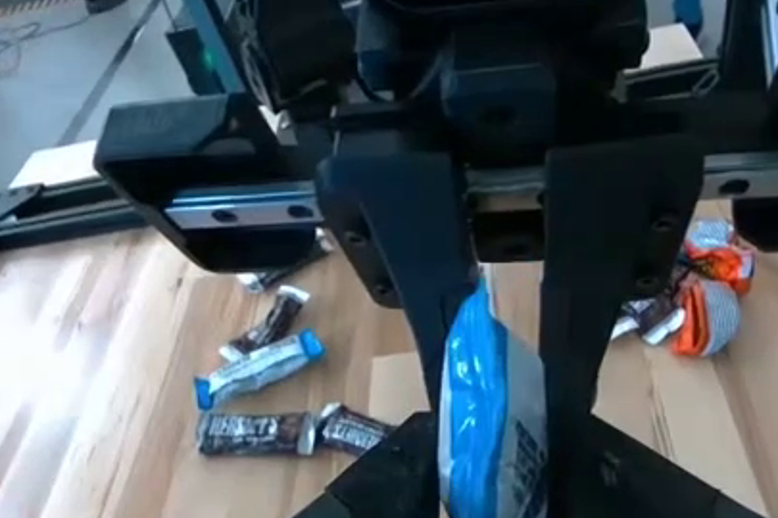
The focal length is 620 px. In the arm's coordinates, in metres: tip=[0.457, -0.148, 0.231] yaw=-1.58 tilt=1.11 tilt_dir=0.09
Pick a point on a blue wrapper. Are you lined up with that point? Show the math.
Blue wrapper: at (494, 409)
Where the gripper would land if it went straight down: below the picture
Gap right in the picture: about 0.000 m
Gap up in the picture: about -0.009 m (measured in the arm's xy plane; from this camera angle, the point appears above the landing spot)
Picture right, in the arm's axes = (cos(yaw), sin(yaw)) = (cos(-1.58), sin(-1.58)) = (-0.009, -1.000)
Picture up, in the arm's axes = (-sin(yaw), cos(yaw)) = (1.000, -0.009)
Move = gap right * picture right + gap up * picture up = 0.000 * (-0.009, -1.000) + (-0.009) * (1.000, -0.009) = (-0.009, 0.000) m
Goal = tip + move = (0.457, -0.148) + (-0.009, 0.000) = (0.448, -0.148) m
Distance to move = sqrt((-0.009)^2 + 0.000^2) = 0.009 m
Lined up (within 0.02 m)? 0.009 < 0.02, so yes
